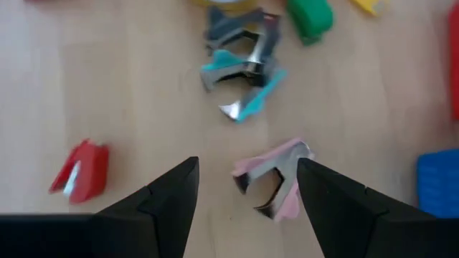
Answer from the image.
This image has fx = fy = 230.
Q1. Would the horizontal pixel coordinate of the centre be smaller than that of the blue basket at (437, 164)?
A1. yes

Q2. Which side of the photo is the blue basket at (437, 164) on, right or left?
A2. right

